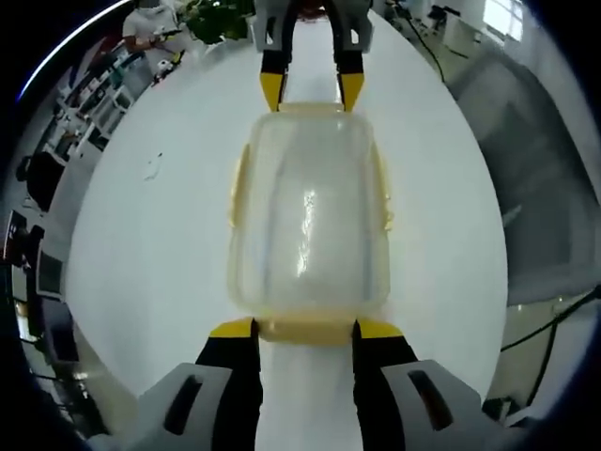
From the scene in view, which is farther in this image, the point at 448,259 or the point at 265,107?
the point at 265,107

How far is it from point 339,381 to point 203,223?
24.6cm

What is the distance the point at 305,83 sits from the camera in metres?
0.303

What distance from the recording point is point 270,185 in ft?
0.486

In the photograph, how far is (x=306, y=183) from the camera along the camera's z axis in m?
0.147

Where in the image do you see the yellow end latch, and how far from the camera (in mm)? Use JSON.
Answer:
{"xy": [305, 336], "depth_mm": 109}

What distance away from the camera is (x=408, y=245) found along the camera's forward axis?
0.189m

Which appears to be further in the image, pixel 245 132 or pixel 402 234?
pixel 245 132

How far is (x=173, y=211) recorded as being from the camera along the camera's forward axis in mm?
252

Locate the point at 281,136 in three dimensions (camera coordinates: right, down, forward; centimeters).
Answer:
(-2.1, -7.8, 16.1)

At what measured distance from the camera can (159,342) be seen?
19.0cm

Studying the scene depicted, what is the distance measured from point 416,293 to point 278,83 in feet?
0.796

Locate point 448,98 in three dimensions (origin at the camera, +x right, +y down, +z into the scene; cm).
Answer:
(28.1, -25.1, 25.2)

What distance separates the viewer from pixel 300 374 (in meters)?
0.163

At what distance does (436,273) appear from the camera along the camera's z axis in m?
0.174

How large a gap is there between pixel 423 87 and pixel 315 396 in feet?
1.687

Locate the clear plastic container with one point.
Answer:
[310, 216]

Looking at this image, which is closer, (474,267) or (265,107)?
(474,267)

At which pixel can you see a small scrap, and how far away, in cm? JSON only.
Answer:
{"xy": [153, 167], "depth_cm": 30.1}

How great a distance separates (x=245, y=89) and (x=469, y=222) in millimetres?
450
